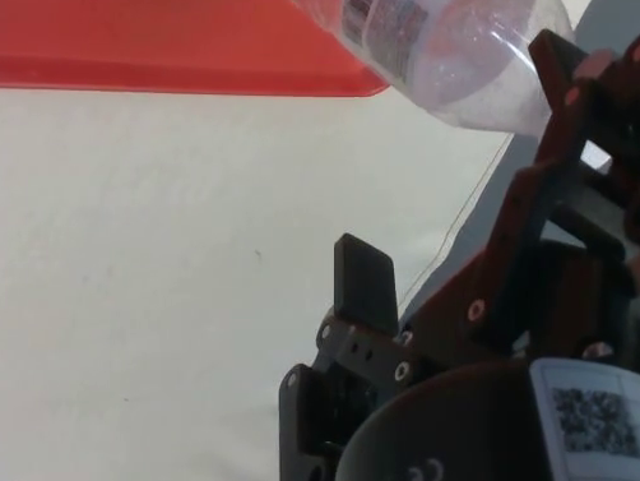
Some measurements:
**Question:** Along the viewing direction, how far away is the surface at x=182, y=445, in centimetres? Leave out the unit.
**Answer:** 74.4

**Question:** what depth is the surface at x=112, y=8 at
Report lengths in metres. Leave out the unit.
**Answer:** 0.391

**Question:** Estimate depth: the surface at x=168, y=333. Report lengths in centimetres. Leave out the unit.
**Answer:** 60.9

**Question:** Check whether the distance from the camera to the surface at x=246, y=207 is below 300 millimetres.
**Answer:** no

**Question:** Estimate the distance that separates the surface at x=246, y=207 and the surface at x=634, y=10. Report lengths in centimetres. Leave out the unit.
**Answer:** 87.0

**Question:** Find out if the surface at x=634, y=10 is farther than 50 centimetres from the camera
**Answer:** yes

